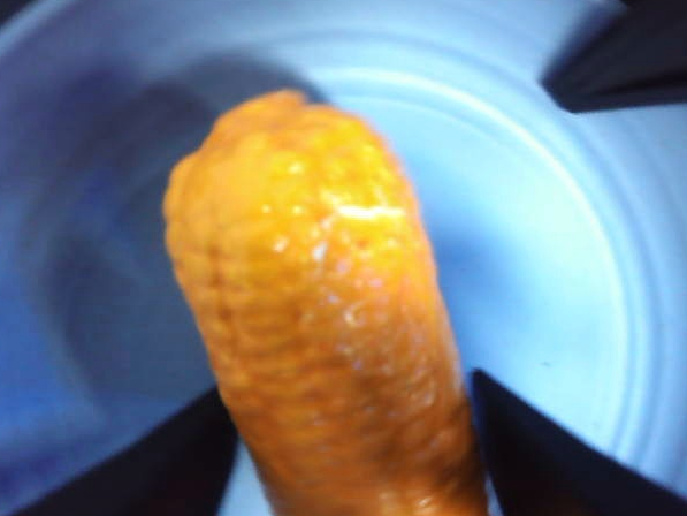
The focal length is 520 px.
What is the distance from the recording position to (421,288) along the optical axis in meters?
0.10

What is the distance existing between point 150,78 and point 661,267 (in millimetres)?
138

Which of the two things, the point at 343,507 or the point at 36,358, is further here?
the point at 36,358

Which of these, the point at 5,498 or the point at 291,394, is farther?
the point at 5,498

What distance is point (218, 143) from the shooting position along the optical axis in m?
0.10

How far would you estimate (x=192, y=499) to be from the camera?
0.307 feet

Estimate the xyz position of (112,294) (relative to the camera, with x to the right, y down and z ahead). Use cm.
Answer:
(-5.7, 0.9, 13.1)

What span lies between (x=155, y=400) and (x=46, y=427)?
25 millimetres

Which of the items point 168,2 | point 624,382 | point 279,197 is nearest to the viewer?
point 279,197

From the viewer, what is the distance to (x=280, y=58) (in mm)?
125

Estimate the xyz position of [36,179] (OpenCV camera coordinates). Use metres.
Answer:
(-0.070, -0.018, 0.123)

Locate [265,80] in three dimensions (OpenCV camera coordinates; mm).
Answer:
(-19, -43, 126)

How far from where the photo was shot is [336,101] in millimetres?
130

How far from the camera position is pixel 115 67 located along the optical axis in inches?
4.70

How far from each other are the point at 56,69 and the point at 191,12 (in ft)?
0.10

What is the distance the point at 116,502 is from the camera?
0.242ft

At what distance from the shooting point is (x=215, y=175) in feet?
0.30

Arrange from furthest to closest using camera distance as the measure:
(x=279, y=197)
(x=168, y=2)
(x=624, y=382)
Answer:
(x=624, y=382)
(x=168, y=2)
(x=279, y=197)

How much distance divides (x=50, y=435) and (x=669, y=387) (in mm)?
159

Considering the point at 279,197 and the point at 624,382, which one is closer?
the point at 279,197

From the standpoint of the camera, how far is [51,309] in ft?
0.42

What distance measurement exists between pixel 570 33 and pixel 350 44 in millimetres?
52

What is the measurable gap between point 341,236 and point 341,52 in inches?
2.24
